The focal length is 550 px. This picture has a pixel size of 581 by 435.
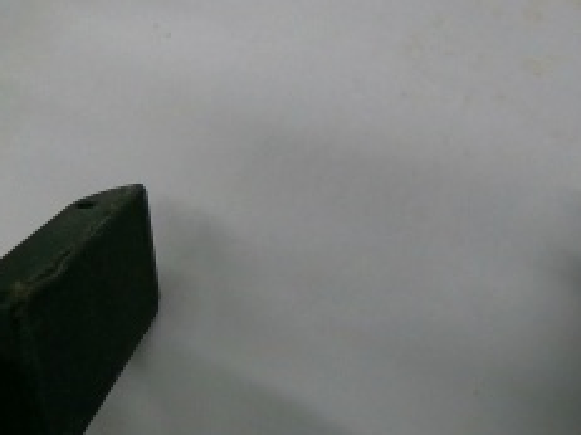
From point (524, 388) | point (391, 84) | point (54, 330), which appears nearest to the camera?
point (54, 330)

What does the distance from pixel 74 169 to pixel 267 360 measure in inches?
2.98

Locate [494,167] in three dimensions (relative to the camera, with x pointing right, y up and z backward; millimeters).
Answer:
(54, 13, -140)

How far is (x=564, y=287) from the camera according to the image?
0.418 feet

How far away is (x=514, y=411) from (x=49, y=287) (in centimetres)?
10.0

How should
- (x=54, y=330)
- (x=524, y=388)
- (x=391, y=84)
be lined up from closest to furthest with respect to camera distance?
(x=54, y=330), (x=524, y=388), (x=391, y=84)

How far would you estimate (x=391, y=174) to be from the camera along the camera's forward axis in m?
0.143

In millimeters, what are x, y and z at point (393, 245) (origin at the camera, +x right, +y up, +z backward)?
(26, -7, -137)

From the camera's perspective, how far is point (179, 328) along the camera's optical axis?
0.137 meters

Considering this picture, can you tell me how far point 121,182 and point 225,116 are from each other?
3.3cm

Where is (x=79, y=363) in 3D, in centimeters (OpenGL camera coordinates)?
(-3.0, -2.1, -8.1)

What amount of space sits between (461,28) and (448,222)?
6.1 centimetres

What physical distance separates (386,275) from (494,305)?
0.088 ft

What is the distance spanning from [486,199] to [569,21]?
0.211 ft

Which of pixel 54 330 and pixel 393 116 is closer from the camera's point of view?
pixel 54 330

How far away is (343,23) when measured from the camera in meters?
0.162

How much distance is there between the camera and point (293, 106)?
15.4cm

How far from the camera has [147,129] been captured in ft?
0.516

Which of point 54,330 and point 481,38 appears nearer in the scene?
point 54,330

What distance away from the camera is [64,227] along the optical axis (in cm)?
8.7

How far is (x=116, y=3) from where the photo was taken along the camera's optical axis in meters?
0.174

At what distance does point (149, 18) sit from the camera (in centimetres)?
17.1

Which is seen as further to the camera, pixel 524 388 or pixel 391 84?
pixel 391 84
